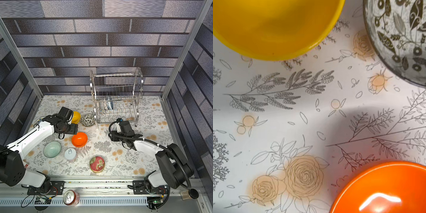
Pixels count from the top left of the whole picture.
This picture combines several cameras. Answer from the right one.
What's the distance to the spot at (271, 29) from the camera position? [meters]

The depth is 0.193 m.

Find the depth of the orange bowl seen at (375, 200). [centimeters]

The camera is 19.9 cm from the orange bowl seen at (375, 200).

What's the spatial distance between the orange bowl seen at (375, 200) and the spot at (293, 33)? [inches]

It's about 6.9 in.

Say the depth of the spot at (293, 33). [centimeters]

The depth is 19.1 cm.

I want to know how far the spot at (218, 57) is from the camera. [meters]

0.206 m.

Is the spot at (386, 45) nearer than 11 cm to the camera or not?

nope

